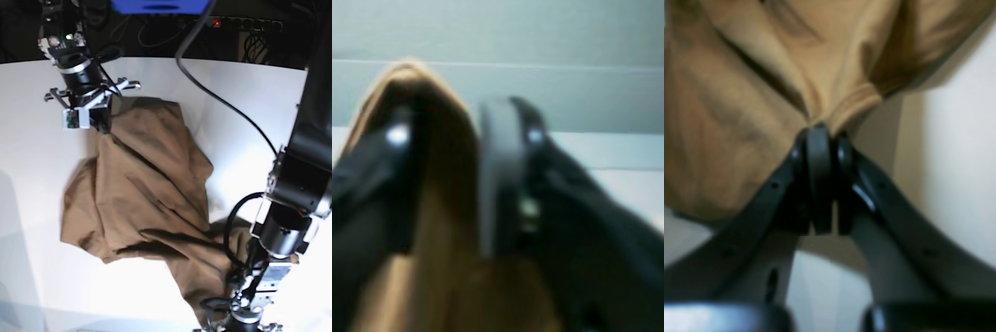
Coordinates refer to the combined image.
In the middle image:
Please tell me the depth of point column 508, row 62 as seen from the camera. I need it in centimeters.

about 41.8 cm

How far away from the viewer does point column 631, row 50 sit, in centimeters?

about 41.8 cm

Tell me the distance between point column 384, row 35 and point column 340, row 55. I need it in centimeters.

about 5.7 cm

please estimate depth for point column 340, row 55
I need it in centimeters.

about 39.1 cm

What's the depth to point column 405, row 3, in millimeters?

about 353 mm

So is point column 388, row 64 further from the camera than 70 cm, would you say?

no

